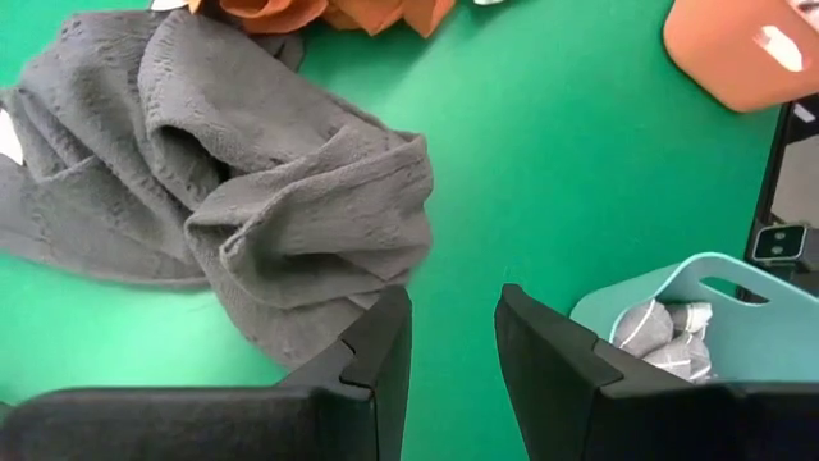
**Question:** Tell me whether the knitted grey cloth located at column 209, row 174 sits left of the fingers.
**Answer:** yep

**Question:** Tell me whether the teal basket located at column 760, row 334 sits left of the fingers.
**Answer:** nope

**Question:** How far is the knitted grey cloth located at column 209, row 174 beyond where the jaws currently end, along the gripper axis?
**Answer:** approx. 15.8cm

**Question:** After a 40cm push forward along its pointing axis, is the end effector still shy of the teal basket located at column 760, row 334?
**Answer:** nope

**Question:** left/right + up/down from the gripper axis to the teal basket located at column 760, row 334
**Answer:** right: 26.9cm; down: 13.4cm

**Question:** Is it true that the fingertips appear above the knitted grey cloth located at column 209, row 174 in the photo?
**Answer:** nope

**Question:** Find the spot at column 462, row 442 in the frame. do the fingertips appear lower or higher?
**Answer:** higher

